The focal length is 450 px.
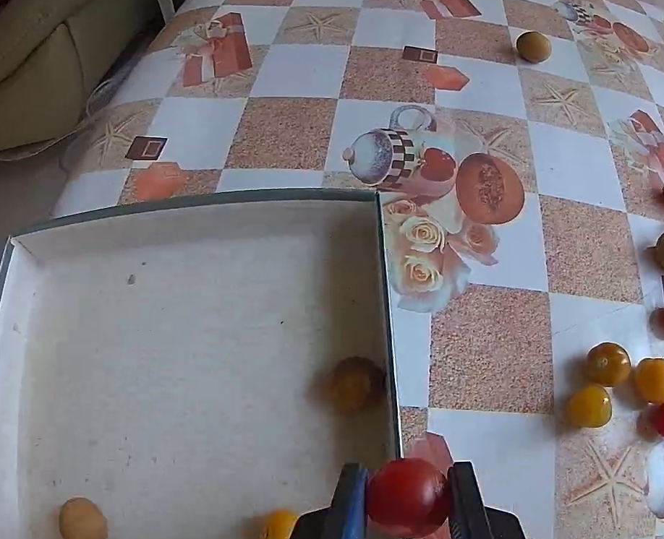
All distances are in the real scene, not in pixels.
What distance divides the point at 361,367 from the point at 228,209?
10.1 centimetres

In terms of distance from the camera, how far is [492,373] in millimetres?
200

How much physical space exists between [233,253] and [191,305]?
0.035 metres

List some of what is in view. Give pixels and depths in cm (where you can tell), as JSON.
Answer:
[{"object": "yellow tomato", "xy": [274, 526], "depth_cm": 15.3}, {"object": "lone brown fruit", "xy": [532, 46], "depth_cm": 29.3}, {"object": "red cherry tomato", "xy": [409, 496], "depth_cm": 9.9}, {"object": "sofa", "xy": [6, 56]}, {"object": "white tray", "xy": [186, 330], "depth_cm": 21.3}, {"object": "pale round fruit", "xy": [82, 524], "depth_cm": 15.2}]

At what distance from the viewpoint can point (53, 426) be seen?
0.631 feet

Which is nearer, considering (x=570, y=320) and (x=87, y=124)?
(x=570, y=320)

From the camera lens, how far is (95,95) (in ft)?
3.220

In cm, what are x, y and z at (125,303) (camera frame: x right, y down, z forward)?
(-11.1, 1.3, 22.1)

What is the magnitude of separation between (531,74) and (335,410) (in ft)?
0.938

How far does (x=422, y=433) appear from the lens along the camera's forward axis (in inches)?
7.43

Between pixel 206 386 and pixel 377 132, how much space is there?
0.590 feet

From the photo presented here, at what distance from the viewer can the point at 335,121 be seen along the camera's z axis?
27.9 cm

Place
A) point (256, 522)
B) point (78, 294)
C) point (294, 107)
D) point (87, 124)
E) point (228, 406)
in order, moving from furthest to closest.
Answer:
1. point (87, 124)
2. point (294, 107)
3. point (78, 294)
4. point (228, 406)
5. point (256, 522)

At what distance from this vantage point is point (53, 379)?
0.669ft

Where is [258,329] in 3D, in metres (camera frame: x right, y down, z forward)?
(-0.035, 0.028, 0.212)

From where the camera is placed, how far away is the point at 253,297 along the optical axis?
220 mm

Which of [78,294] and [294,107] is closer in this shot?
[78,294]

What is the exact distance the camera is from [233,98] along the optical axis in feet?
0.969
